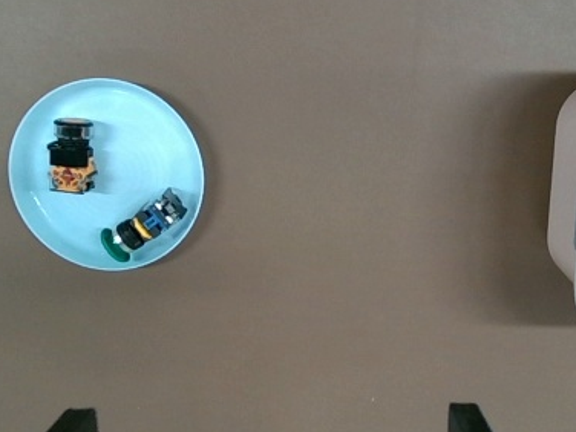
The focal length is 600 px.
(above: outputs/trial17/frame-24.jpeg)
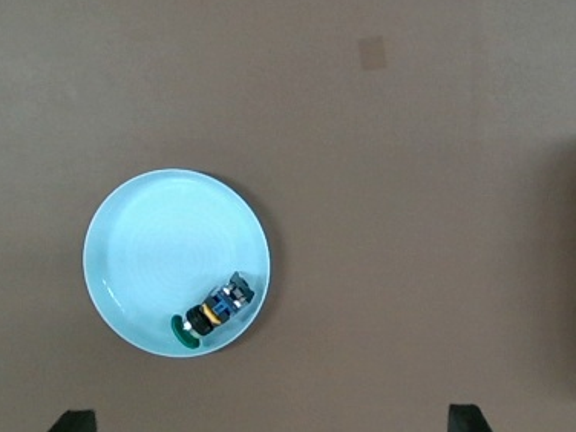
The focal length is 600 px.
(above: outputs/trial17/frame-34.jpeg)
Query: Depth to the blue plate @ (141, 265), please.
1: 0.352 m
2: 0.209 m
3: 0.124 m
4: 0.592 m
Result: 4
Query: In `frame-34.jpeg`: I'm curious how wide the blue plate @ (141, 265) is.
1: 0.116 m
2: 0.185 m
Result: 2
